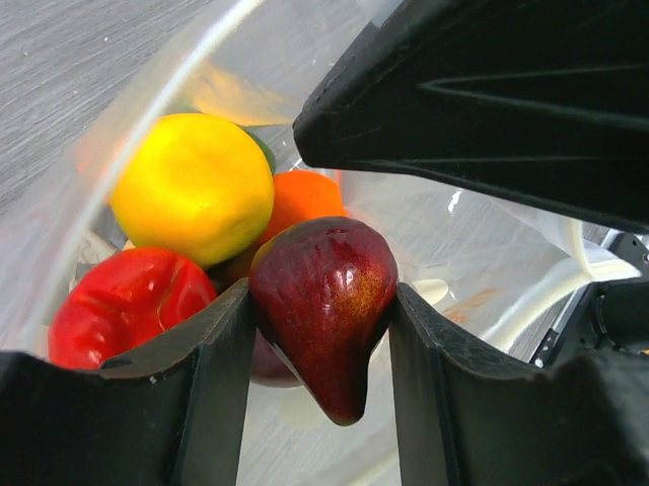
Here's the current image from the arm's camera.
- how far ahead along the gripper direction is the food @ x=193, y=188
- Roughly 46 mm ahead of the tips.
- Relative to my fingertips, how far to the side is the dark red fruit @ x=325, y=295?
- Roughly 2 mm to the right for the dark red fruit @ x=325, y=295.
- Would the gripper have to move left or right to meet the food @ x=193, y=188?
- It's left for the food @ x=193, y=188.
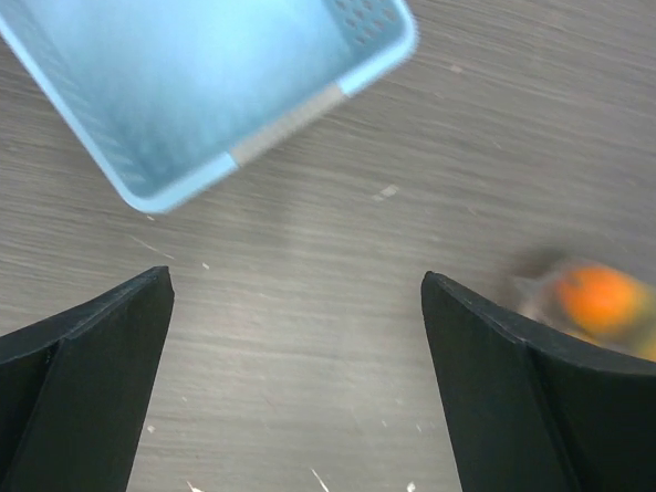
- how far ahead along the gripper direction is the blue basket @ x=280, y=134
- Roughly 127 mm ahead of the tips.
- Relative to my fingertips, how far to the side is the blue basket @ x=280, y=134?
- Roughly 11 mm to the left for the blue basket @ x=280, y=134.
